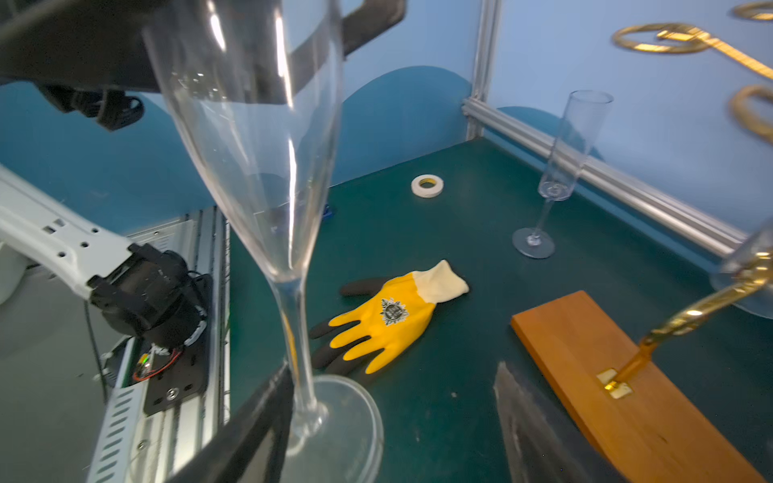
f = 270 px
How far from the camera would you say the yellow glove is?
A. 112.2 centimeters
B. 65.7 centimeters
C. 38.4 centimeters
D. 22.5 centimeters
C
